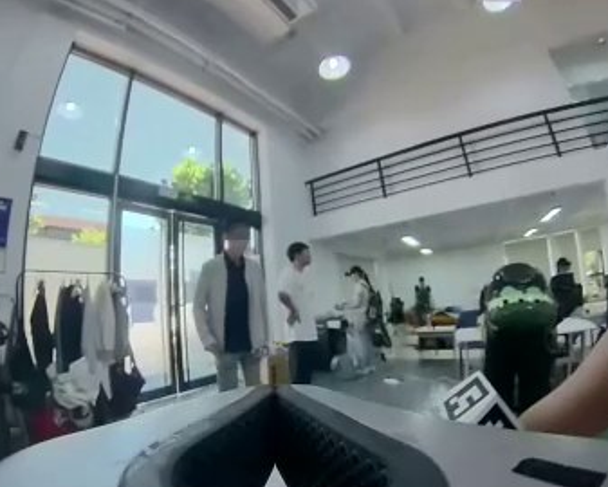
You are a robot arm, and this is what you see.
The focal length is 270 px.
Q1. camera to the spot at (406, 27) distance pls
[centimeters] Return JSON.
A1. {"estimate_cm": 478.3}

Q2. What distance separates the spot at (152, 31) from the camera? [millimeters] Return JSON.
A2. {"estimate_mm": 2851}

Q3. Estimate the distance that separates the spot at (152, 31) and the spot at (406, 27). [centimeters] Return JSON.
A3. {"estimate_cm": 487.2}

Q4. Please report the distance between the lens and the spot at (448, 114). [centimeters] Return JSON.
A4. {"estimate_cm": 453.8}

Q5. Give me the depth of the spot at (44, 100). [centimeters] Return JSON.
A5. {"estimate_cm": 196.6}

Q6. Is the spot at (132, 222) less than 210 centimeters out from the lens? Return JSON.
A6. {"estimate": false}

